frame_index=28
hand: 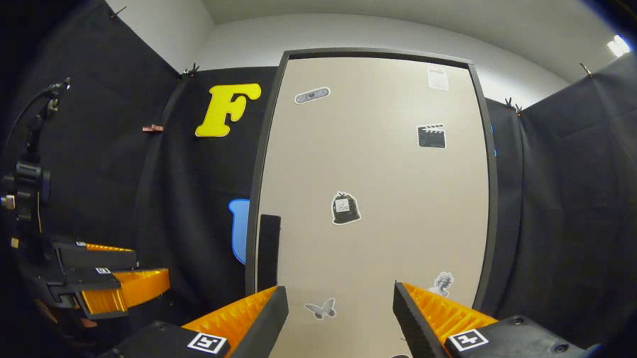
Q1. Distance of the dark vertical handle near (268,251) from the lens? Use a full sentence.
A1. The z-distance from the camera to the dark vertical handle near (268,251) is 30.0 cm.

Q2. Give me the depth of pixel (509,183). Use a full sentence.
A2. From where the picture was taken, pixel (509,183) is about 83.4 cm away.

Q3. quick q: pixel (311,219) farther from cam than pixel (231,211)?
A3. No.

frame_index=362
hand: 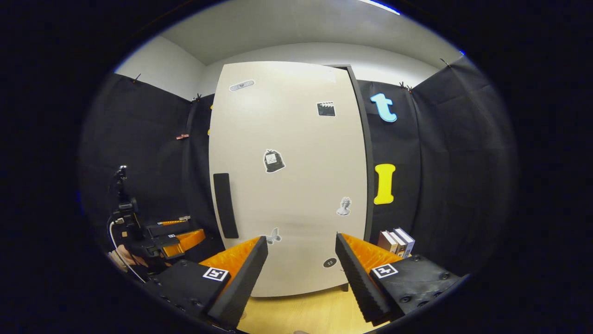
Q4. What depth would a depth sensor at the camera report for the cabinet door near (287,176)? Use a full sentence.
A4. The depth at the cabinet door near (287,176) is 31.3 cm.

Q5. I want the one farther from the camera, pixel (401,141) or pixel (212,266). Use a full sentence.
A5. In terms of distance to the camera, between pixel (401,141) and pixel (212,266) the larger belongs to pixel (401,141).

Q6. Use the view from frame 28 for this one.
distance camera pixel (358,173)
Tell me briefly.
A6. From the lens, pixel (358,173) is about 32.8 cm away.

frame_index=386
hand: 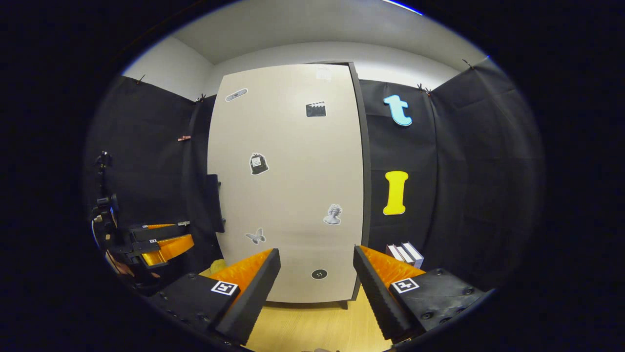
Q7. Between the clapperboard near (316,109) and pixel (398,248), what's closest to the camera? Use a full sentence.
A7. The clapperboard near (316,109) and pixel (398,248) differ in depth, and the closer of them is the clapperboard near (316,109).

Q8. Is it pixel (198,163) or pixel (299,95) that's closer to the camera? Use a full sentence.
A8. Comparing how far pixel (198,163) and pixel (299,95) are from the camera, the nearer is pixel (299,95).

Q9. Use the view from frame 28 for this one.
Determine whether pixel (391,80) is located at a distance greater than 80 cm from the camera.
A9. No.

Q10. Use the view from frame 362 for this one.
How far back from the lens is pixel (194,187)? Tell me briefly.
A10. Pixel (194,187) appears at a camera distance of 94.4 cm.

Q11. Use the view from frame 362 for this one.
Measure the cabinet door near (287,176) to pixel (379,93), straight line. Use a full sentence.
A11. Taking depth into account, the cabinet door near (287,176) and pixel (379,93) are 114.9 cm apart.

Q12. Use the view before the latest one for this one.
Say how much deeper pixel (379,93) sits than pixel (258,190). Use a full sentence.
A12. The camera's distance to pixel (379,93) is greater than its distance to pixel (258,190) by 60.5 cm.

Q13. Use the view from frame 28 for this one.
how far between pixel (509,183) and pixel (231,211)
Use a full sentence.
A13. The direct distance between pixel (509,183) and pixel (231,211) works out to 130.4 cm.

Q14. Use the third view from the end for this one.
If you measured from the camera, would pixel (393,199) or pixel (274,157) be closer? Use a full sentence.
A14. Looking at pixel (393,199) and pixel (274,157), what sits nearer the lens is pixel (393,199).

